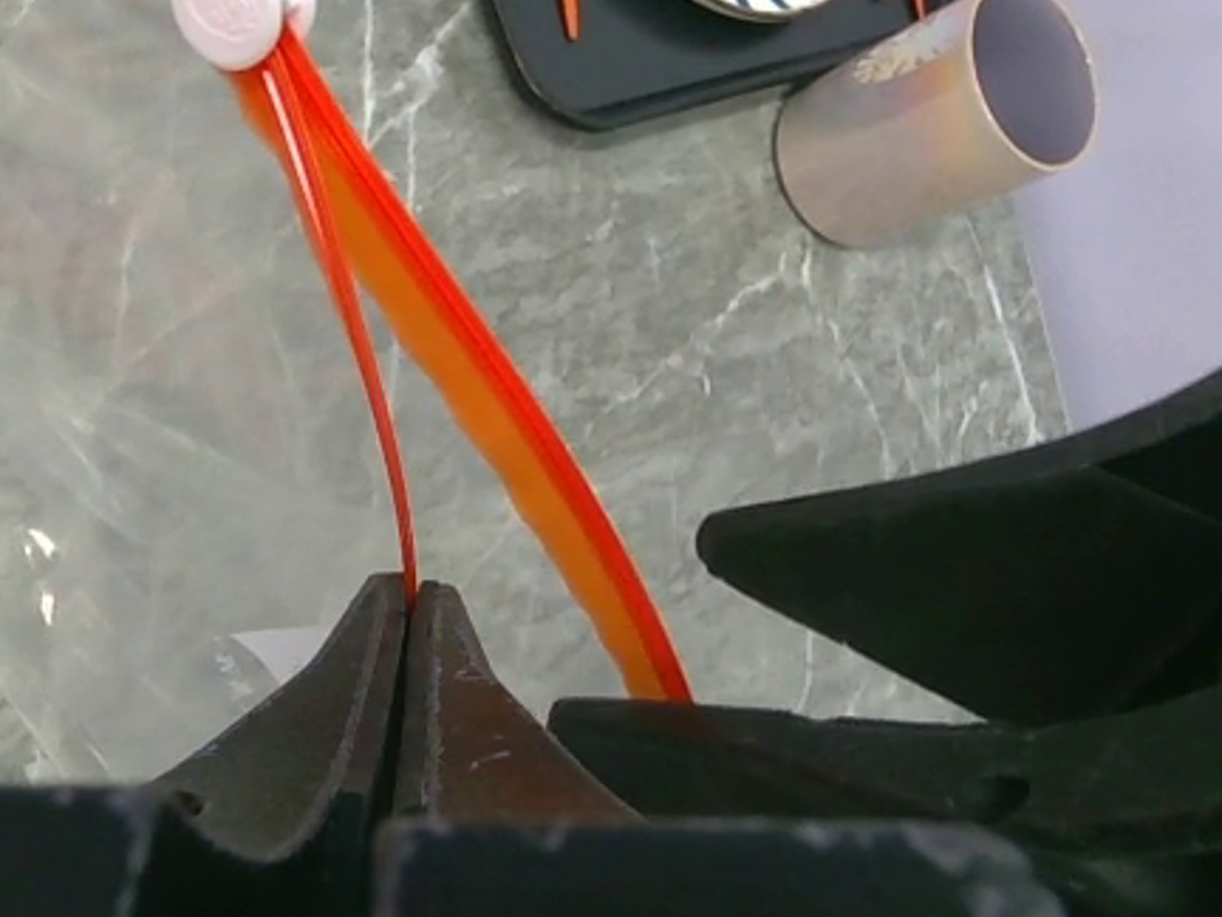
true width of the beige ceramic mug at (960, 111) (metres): 0.078
